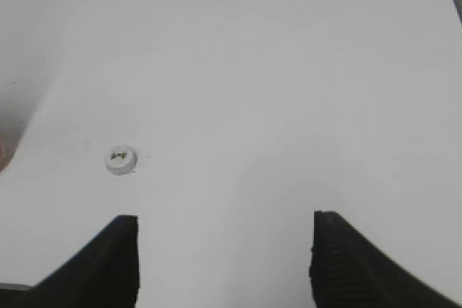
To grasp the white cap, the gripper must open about 0.030 metres.
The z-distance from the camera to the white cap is 0.400 metres.
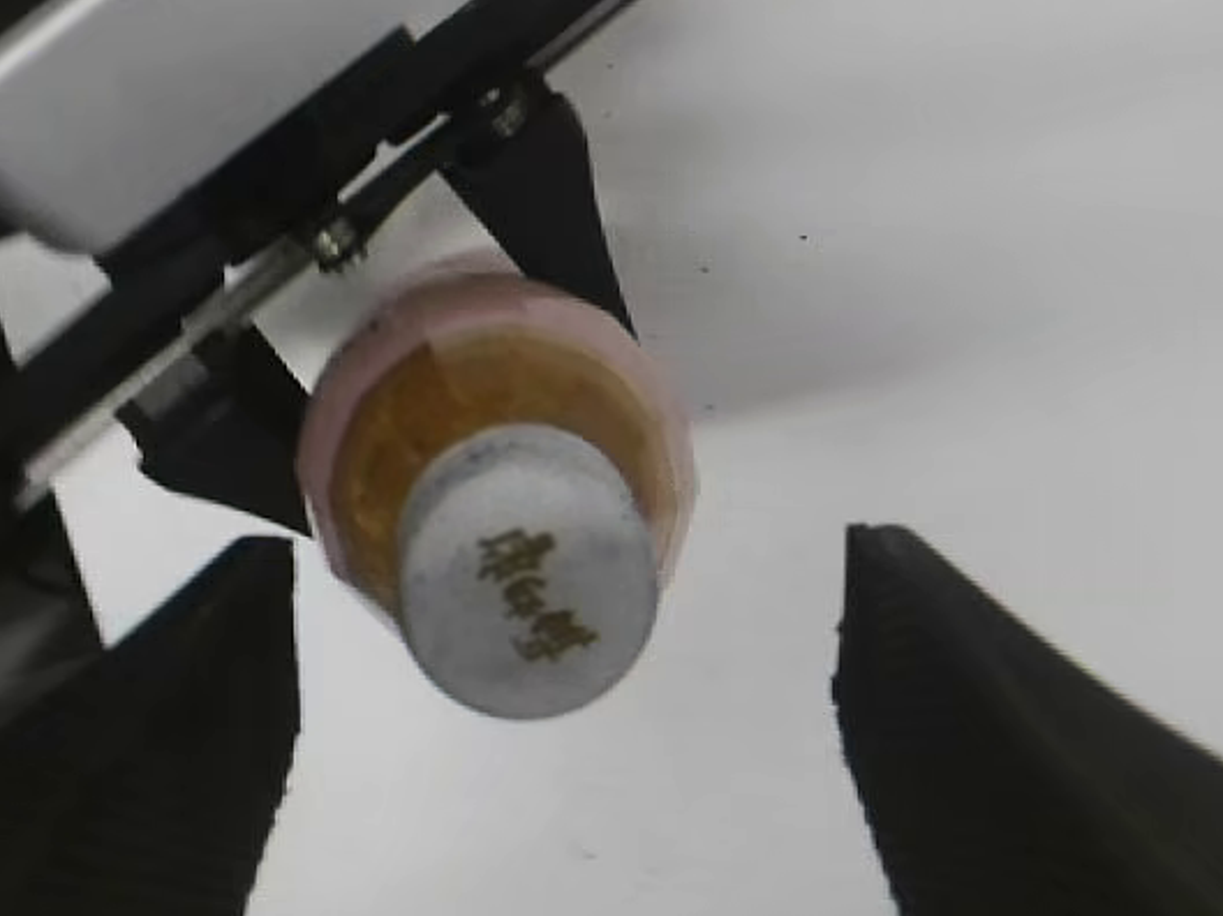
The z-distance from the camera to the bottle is 0.112 metres.
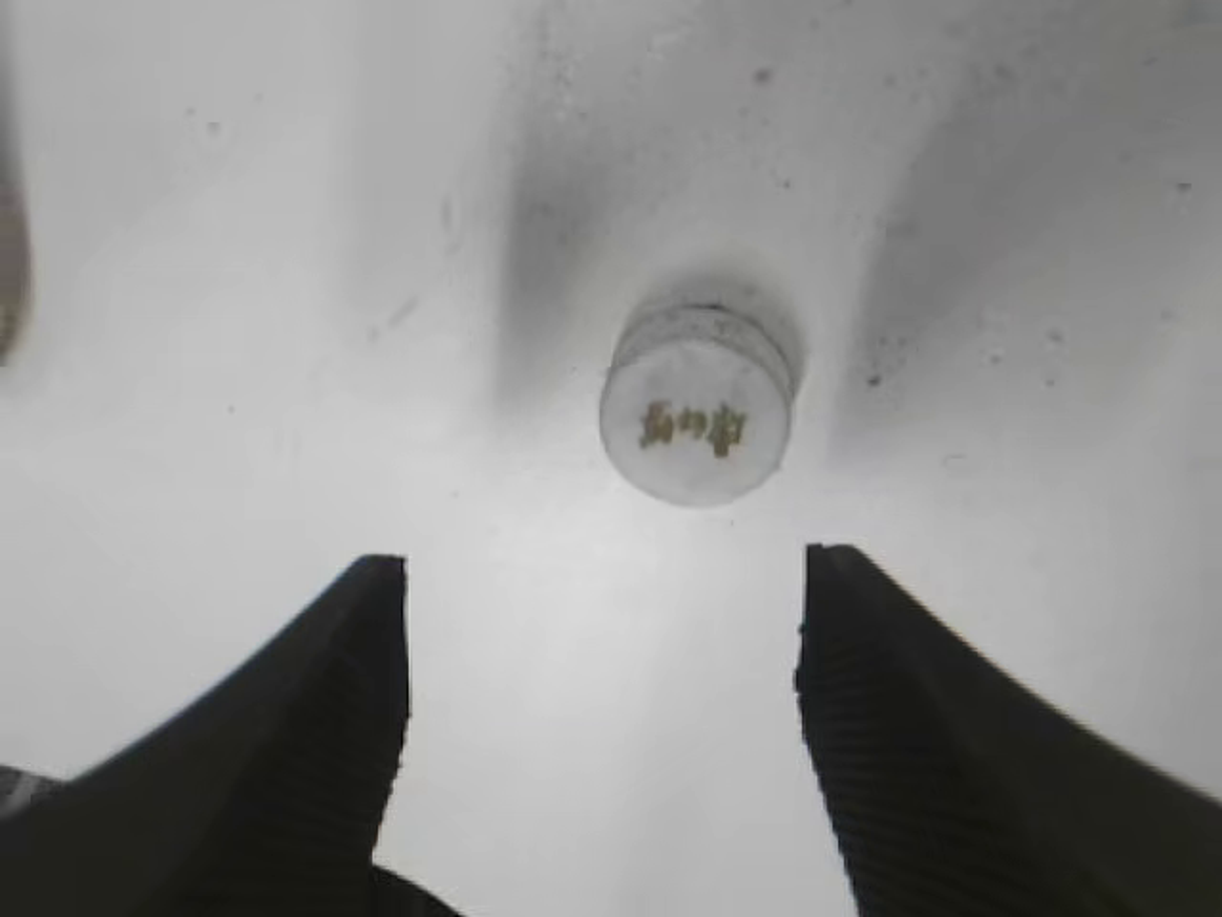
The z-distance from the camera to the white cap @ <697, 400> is 0.133 metres.
